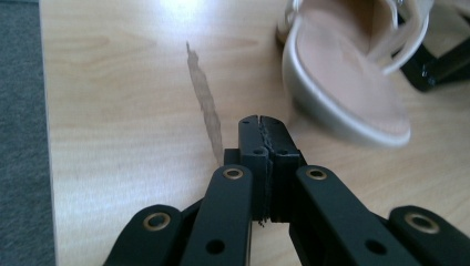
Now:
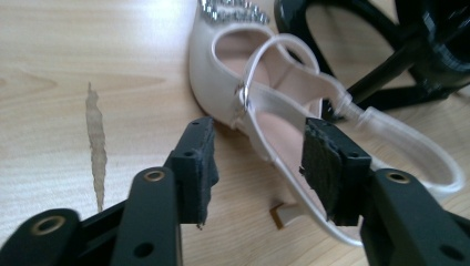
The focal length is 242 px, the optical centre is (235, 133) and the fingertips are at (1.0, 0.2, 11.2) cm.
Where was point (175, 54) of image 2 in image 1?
[262, 16]
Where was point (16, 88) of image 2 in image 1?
[119, 46]
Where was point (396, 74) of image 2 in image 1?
out of view
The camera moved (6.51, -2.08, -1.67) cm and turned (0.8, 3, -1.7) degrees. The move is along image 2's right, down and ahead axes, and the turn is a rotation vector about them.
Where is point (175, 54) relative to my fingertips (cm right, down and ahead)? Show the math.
In image 1: (262, 16)
Lens distortion: small
Without the rotation = (262, 16) rotated by (-0.8, -3, 1.7) degrees = (252, 21)
Shift in x = 252 - 175 = 77 px
Pixels from centre = 252 - 235 = 17 px
Depth = (focal length * move right - pixels from centre * move ahead) / shift = (242 * 6.51 - 17 * (-1.67)) / 77 = (1575.42 - (-28.39)) / 77 = 1603.81 / 77 = 20.8 cm
Right of the camera = (x - centre x) * depth / focal length = (175 - 235) * 20.8 / 242 = -5.2 cm
Down from the camera = (y - centre y) * depth / focal length = (54 - 133) * 20.8 / 242 = -6.8 cm
Offset = (right, down, depth) - fingertips = (-5.2, -6.8, 20.8) - (1.0, 0.2, 11.2) = (-6.2, -7.0, 9.6) cm
Is that point where the fingertips would close? no
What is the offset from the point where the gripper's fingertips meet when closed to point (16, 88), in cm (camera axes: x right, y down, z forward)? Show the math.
In image 1: (119, 46)
Lens distortion: small
Without the rotation = (119, 46) rotated by (-0.8, -3, 1.7) degrees = (106, 44)
Shift in x = 106 - 16 = 90 px
Pixels from centre = 106 - 235 = -129 px
Depth = (focal length * move right - pixels from centre * move ahead) / shift = (242 * 6.51 - (-129) * (-1.67)) / 90 = (1575.42 - 215.43) / 90 = 1359.99 / 90 = 15.1 cm
Right of the camera: about -13.9 cm
Down from the camera: about -2.9 cm
Offset = (right, down, depth) - fingertips = (-13.9, -2.9, 15.1) - (1.0, 0.2, 11.2) = (-14.9, -3.1, 3.9) cm
Is that point where the fingertips would close? no
